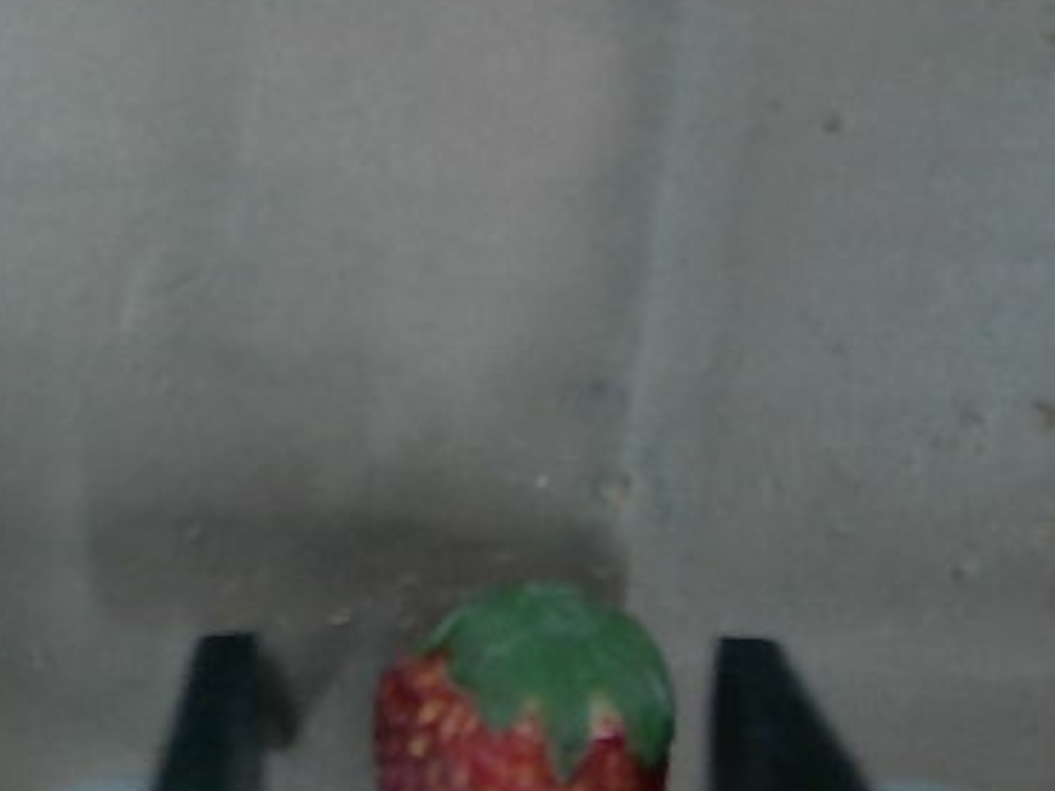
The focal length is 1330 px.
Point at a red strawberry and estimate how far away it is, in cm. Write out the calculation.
Pixel: (526, 726)
Endpoints: (376, 743), (669, 743)
Span in the image = 669 - 376 = 293 px
Actual span ≈ 2.8 cm
Distance from the camera = focal length * actual span / span in the image = 1330 * 2.8 / 293 = 12.7 cm
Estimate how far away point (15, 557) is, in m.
0.138
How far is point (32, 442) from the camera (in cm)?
13.6
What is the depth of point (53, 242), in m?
0.132
